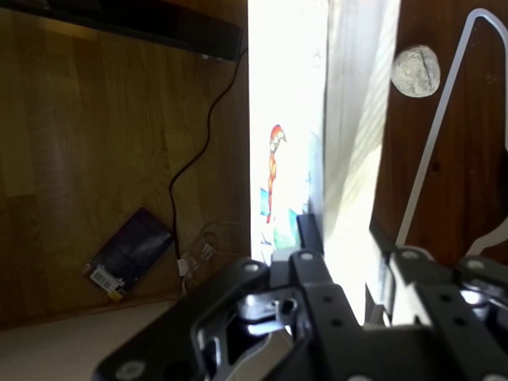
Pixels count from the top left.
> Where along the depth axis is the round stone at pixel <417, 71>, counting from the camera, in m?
0.449 m
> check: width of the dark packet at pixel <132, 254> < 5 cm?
no
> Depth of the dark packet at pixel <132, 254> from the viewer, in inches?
34.8 in
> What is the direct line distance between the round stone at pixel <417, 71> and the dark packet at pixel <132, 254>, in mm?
709 mm
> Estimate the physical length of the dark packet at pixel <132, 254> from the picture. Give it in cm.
19.4 cm
